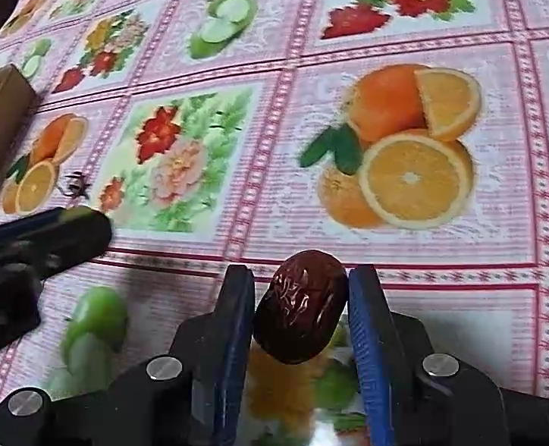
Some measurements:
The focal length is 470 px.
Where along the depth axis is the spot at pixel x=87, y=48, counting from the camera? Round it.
37 centimeters

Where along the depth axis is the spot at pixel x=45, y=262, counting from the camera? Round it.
16 centimeters

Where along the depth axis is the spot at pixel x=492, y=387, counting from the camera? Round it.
7 centimeters

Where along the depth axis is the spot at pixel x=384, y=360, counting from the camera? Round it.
8 centimeters

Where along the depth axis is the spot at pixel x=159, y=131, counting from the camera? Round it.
26 centimeters

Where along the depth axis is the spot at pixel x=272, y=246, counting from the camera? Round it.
19 centimeters

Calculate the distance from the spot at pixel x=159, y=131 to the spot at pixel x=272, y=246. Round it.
12 centimeters

